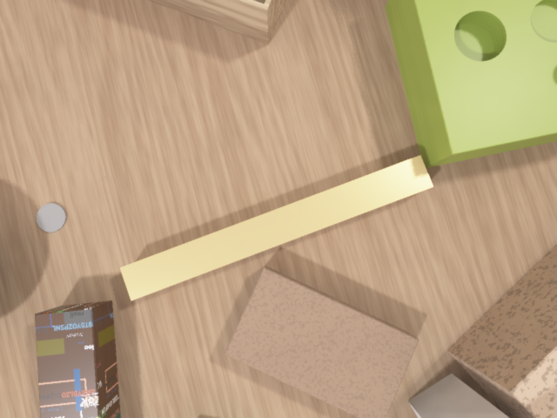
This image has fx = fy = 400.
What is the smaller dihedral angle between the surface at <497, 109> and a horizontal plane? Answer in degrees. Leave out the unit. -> 0
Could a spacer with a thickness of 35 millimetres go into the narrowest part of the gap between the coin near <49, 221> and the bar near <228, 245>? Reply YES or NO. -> YES
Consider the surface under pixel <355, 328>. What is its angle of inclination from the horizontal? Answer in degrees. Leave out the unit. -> 0
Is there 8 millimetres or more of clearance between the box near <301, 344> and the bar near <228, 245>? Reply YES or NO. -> YES
